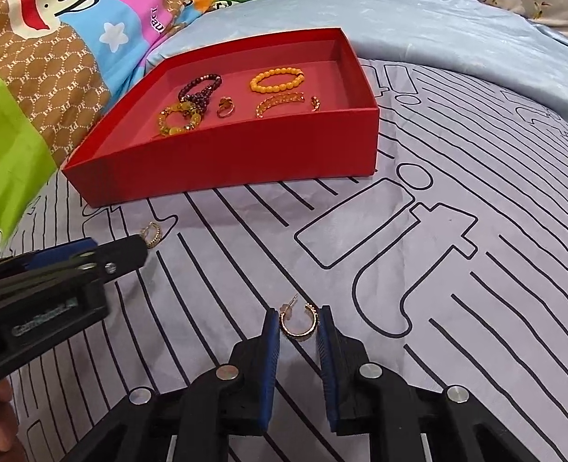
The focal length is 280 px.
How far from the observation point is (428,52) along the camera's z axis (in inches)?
11.09

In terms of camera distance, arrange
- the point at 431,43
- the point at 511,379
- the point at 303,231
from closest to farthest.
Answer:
the point at 511,379 < the point at 303,231 < the point at 431,43

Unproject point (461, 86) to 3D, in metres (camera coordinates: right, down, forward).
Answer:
(0.203, -0.173, 0.256)

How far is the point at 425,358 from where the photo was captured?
0.109 metres

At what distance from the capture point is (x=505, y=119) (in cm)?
21.2

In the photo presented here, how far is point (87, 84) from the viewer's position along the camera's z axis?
1.047 feet

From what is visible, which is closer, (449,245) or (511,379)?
(511,379)

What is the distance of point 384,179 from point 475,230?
0.067m

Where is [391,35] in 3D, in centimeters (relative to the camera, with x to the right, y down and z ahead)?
(14.3, -27.3, 30.8)

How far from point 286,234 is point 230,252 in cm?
3.4

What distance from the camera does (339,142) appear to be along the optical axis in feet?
0.522

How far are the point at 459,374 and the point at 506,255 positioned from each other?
0.077 m

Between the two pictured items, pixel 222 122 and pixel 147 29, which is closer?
pixel 222 122

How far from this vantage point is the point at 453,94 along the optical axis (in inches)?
9.66

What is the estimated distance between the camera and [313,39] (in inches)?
11.86

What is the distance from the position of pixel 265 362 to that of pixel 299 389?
4.5 centimetres

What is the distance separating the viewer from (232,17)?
1.605 feet

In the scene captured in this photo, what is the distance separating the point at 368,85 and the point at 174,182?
14.7 cm

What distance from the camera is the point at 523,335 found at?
0.100 metres

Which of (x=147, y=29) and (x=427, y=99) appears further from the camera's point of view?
(x=147, y=29)

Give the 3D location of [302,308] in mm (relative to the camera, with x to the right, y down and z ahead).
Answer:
(9, 38, 136)

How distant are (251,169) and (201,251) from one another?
0.060m

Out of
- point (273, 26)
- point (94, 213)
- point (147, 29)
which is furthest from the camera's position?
point (147, 29)
